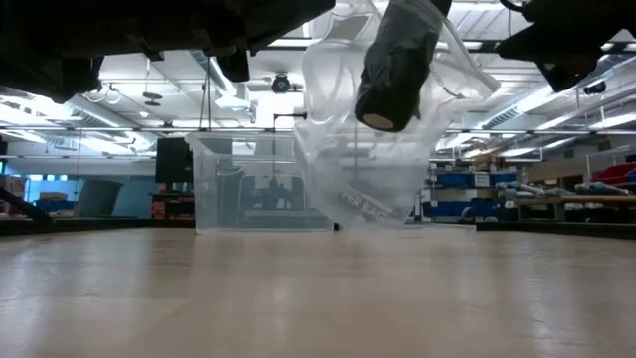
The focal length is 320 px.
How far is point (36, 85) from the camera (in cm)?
24.9
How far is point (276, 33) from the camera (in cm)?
25.1
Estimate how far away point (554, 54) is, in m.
0.238
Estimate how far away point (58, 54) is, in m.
0.222
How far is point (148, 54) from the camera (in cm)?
24.1
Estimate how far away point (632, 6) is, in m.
0.194
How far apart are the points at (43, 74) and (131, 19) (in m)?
0.069
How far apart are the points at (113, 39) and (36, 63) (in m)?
0.048
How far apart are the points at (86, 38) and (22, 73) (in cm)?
7.0
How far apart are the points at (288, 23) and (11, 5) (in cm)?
17.3
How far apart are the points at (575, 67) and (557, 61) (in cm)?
2.2
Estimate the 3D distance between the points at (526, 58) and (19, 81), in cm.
37.9
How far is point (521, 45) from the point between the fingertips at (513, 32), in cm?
2.1
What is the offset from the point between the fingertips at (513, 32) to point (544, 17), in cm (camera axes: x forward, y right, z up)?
-2.1, 0.6, 0.0
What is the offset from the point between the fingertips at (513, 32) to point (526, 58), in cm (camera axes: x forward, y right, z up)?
2.0, 2.2, -1.0
